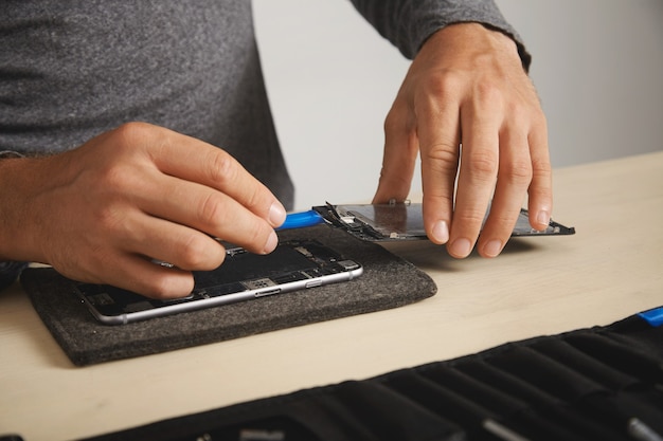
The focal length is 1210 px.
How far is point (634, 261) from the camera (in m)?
0.68
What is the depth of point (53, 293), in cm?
63.0
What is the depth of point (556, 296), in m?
0.63
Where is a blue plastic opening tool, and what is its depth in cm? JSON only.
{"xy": [302, 220], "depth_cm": 67.7}
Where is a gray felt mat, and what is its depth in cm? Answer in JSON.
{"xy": [230, 317], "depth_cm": 59.1}
